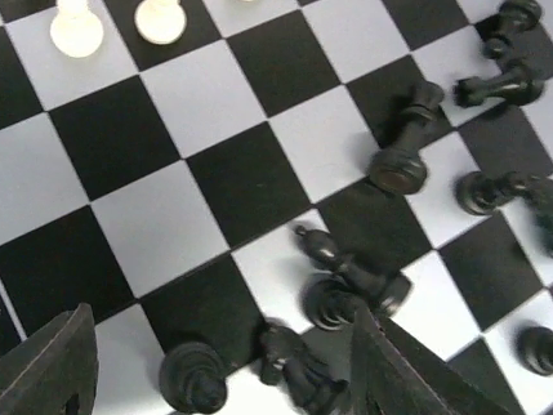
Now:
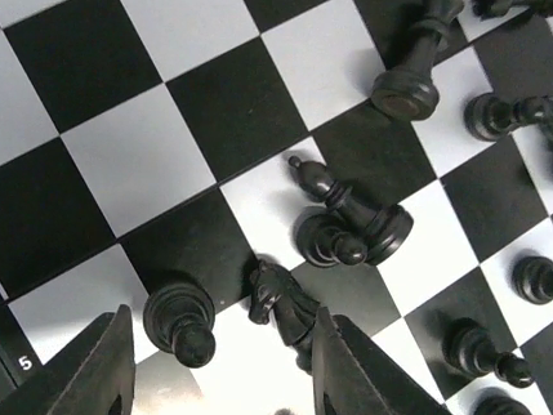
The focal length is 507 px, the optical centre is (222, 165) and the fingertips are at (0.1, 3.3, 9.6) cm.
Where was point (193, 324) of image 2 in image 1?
[206, 372]
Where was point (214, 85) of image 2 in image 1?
[228, 162]
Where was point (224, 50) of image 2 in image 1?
[237, 132]
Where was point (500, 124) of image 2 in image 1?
[488, 198]
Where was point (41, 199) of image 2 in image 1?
[70, 260]
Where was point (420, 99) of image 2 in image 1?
[411, 173]
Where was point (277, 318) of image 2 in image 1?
[287, 380]
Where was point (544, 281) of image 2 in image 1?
[547, 350]
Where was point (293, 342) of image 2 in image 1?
[302, 403]
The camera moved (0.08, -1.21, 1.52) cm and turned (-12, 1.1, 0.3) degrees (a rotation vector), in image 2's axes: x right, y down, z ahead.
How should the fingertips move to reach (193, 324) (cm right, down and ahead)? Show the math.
Match in image 1: (206, 372)
Lens distortion: small
Without the rotation = (206, 372) rotated by (12, -1.1, -0.3) degrees = (198, 257)
Shift in y = 257 - 324 = -67 px
Pixels from centre = 257 - 165 = 92 px
Depth = (focal length · move down - pixels from centre · move ahead) / shift = (507 · (-1.21) - 92 · 1.52) / (-67) = (-613.47 - 139.84) / (-67) = -753.31 / (-67) = 11.2 cm
Right of the camera = (x - centre x) · depth / focal length = (193 - 222) · 11.2 / 507 = -0.6 cm
Down from the camera = (y - centre y) · depth / focal length = (324 - 165) · 11.2 / 507 = 3.5 cm
Offset = (right, down, depth) - fingertips = (-0.6, 3.5, 11.2) - (0.1, 3.3, 9.6) = (-0.7, 0.2, 1.6) cm
Between the fingers? maybe
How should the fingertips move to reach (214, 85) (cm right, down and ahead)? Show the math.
Match in image 1: (228, 162)
Lens distortion: small
Without the rotation = (228, 162) rotated by (12, -1.1, -0.3) degrees = (218, 54)
Shift in y = 54 - 85 = -31 px
Pixels from centre = 54 - 165 = -111 px
Depth = (focal length · move down - pixels from centre · move ahead) / shift = (507 · (-1.21) - (-111) · 1.52) / (-31) = (-613.47 - (-168.72)) / (-31) = -444.75 / (-31) = 14.3 cm
Right of the camera = (x - centre x) · depth / focal length = (214 - 222) · 14.3 / 507 = -0.2 cm
Down from the camera = (y - centre y) · depth / focal length = (85 - 165) · 14.3 / 507 = -2.3 cm
Offset = (right, down, depth) - fingertips = (-0.2, -2.3, 14.3) - (0.1, 3.3, 9.6) = (-0.3, -5.6, 4.7) cm
Between the fingers? no
